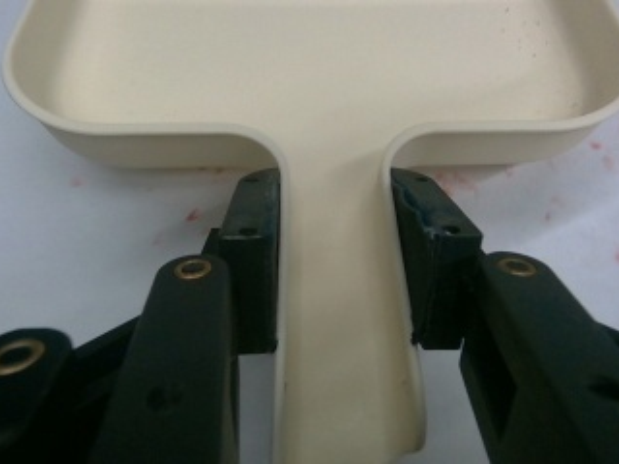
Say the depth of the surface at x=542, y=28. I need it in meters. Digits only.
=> 0.130
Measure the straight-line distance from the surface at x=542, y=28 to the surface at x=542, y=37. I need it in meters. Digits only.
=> 0.004
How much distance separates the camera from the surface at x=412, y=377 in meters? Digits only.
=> 0.089
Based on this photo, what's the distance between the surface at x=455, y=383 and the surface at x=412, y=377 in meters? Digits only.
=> 0.032
